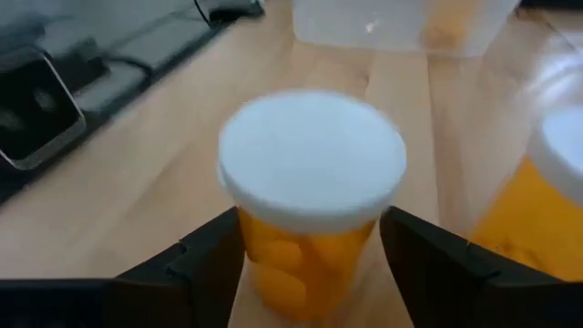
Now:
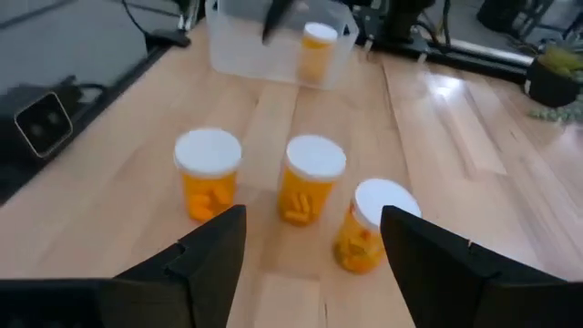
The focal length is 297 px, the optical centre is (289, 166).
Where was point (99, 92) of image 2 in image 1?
[139, 72]
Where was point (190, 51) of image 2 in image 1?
[265, 23]
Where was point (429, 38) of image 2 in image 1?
out of view
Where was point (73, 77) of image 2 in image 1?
[92, 43]
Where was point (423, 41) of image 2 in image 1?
out of view
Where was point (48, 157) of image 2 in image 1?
[36, 169]
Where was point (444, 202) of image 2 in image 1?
out of view
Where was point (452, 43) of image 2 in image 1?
out of view
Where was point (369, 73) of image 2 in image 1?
[530, 33]
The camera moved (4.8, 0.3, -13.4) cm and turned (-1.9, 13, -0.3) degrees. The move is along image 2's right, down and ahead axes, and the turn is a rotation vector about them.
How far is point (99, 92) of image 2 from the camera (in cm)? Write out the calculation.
Same point in image 1: (139, 72)
Lens distortion: small
Corrected for the turn = (139, 72) rotated by (1.9, -13, 0.3) degrees = (39, 44)
Disparity in x = 39 - 99 = -60 px
Pixels from centre = 39 - 289 = -250 px
Depth = (focal length × move right - pixels from centre × move ahead) / disparity = (297 × 4.8 - (-250) × (-13.4)) / (-60) = (1425.6 - 3350) / (-60) = -1924.4 / (-60) = 32.1 cm
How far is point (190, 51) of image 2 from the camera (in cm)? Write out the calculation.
Same point in image 1: (265, 23)
Lens distortion: small
Corrected for the turn = (265, 23) rotated by (1.9, -13, 0.3) degrees = (194, 3)
Disparity in y = 3 - 51 = -48 px
Pixels from centre = 3 - 166 = -163 px
Depth = (focal length × move down - pixels from centre × move ahead) / disparity = (297 × 0.3 - (-163) × (-13.4)) / (-48) = (89.1 - 2184.2) / (-48) = -2095.1 / (-48) = 43.6 cm
